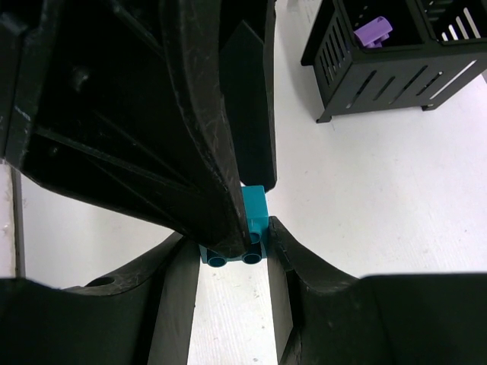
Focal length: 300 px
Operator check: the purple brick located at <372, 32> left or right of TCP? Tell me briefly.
Going by the photo, right.
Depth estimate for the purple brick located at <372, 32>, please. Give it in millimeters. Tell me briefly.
Depth: 309 millimeters.
